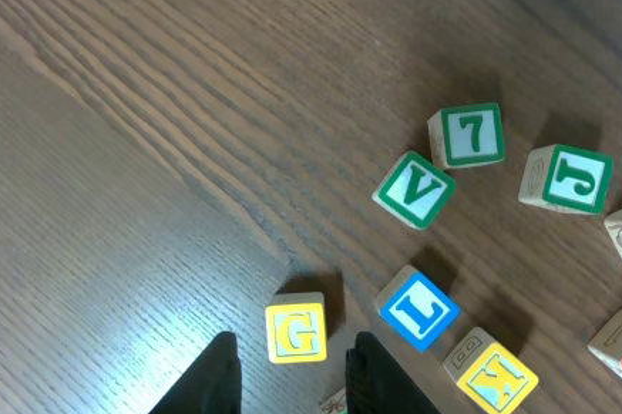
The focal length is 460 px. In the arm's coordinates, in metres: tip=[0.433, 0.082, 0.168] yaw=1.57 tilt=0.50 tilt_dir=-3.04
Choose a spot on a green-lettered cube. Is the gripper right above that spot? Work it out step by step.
Green-lettered cube: pixel (414, 192)
Going straight down, the gripper lands at: (302, 266)
Gap right in the image ≈ 0.057 m
Gap up in the image ≈ 0.042 m
Image right, in the arm's axes = (cos(yaw), sin(yaw)) = (cos(1.57), sin(1.57)) = (0.001, 1.000)
Image up, in the arm's axes = (-sin(yaw), cos(yaw)) = (-1.000, 0.001)
Move = gap right × image right + gap up × image up = 0.057 × (0.001, 1.000) + 0.042 × (-1.000, 0.001) = (-0.042, 0.057) m
Goal = tip + move = (0.433, 0.082) + (-0.042, 0.057) = (0.391, 0.139) m
Distance to move = √((-0.042)² + 0.057²) = 0.071 m
Lined up (within 0.02 m)? 0.071 ≥ 0.02, so no
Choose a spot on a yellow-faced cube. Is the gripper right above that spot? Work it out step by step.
Yellow-faced cube: pixel (293, 313)
Going straight down, the gripper lands at: (302, 266)
Gap right in the image ≈ -0.004 m
Gap up in the image ≈ -0.021 m
Image right, in the arm's axes = (cos(yaw), sin(yaw)) = (cos(1.57), sin(1.57)) = (0.001, 1.000)
Image up, in the arm's axes = (-sin(yaw), cos(yaw)) = (-1.000, 0.001)
Move = gap right × image right + gap up × image up = -0.004 × (0.001, 1.000) + (-0.021) × (-1.000, 0.001) = (0.021, -0.004) m
Goal = tip + move = (0.433, 0.082) + (0.021, -0.004) = (0.454, 0.078) m
Distance to move = √(0.021² + (-0.004)²) = 0.021 m
Lined up (within 0.02 m)? 0.021 ≥ 0.02, so no
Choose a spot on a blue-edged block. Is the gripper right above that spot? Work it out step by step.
Blue-edged block: pixel (417, 309)
Going straight down, the gripper lands at: (302, 266)
Gap right in the image ≈ 0.059 m
Gap up in the image ≈ -0.017 m
Image right, in the arm's axes = (cos(yaw), sin(yaw)) = (cos(1.57), sin(1.57)) = (0.001, 1.000)
Image up, in the arm's axes = (-sin(yaw), cos(yaw)) = (-1.000, 0.001)
Move = gap right × image right + gap up × image up = 0.059 × (0.001, 1.000) + (-0.017) × (-1.000, 0.001) = (0.017, 0.059) m
Goal = tip + move = (0.433, 0.082) + (0.017, 0.059) = (0.450, 0.141) m
Distance to move = √(0.017² + 0.059²) = 0.061 m
Lined up (within 0.02 m)? 0.061 ≥ 0.02, so no
